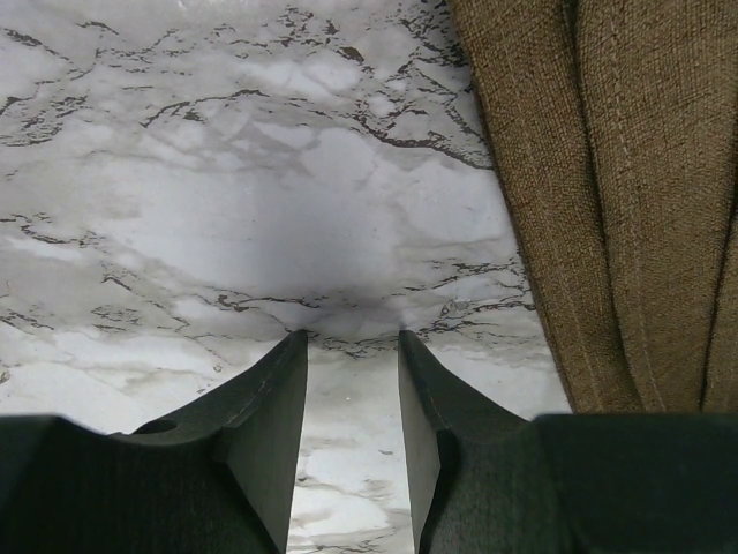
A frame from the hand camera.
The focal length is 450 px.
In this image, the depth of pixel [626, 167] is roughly 5in.
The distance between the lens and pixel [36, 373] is 6in.
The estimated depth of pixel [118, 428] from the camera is 7in.
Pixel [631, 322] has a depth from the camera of 6in.
